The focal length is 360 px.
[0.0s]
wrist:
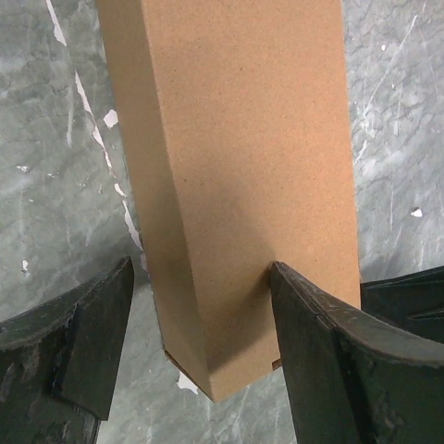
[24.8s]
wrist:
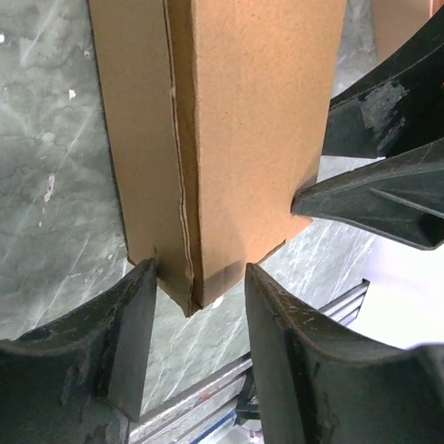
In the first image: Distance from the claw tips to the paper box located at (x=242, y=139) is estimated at 54 mm.
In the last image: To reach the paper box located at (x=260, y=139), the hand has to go right.
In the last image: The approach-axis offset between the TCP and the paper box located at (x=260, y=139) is 27 mm.
